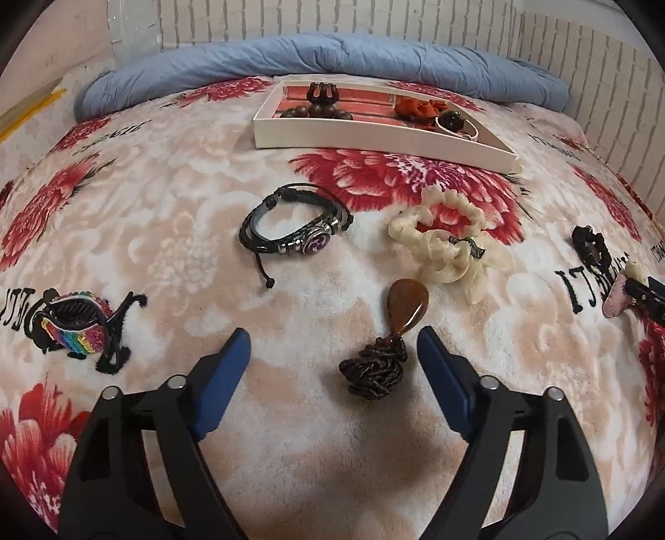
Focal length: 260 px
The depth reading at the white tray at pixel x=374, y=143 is 25.4cm.
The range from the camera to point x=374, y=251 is 16.8cm.
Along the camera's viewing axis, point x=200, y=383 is 7.0cm out.
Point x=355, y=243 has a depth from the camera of 17.2cm.
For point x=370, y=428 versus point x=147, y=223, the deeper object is point x=147, y=223.
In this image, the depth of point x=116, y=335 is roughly 11.0cm.
